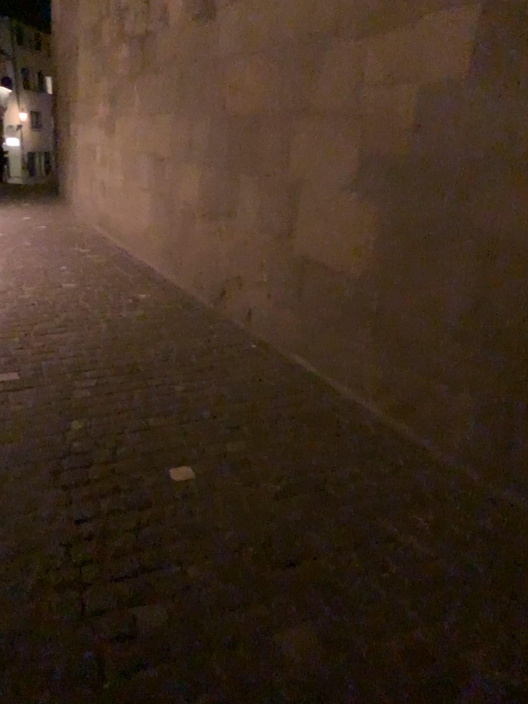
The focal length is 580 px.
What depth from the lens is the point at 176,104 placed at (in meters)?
4.91

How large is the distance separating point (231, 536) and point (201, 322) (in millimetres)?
2257

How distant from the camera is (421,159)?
252 centimetres

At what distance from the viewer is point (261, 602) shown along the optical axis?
1.72 metres

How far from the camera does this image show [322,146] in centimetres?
312

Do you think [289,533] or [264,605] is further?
[289,533]

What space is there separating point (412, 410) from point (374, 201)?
1.00 metres

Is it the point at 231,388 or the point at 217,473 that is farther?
the point at 231,388

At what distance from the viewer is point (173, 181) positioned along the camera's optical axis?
4988mm

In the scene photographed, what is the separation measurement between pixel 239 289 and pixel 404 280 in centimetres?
165

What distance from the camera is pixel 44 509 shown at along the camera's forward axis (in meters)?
2.08

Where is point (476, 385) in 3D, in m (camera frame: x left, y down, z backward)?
(-0.86, 0.16, -2.36)

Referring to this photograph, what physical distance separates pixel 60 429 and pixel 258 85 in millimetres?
2451

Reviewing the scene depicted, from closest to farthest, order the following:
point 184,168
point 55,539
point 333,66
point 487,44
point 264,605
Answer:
1. point 264,605
2. point 55,539
3. point 487,44
4. point 333,66
5. point 184,168

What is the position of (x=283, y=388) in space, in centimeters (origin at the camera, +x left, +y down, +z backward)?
(-11, 23, -307)

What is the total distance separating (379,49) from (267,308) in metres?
1.65

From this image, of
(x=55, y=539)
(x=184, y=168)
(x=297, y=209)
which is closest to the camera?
(x=55, y=539)

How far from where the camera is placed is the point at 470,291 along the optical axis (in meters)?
2.34

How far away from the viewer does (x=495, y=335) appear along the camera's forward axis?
226 cm

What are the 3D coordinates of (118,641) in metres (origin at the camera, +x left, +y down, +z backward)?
(0.39, 0.80, -1.57)

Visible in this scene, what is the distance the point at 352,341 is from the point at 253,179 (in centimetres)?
143

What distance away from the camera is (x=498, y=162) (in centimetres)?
218

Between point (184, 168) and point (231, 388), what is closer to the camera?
point (231, 388)
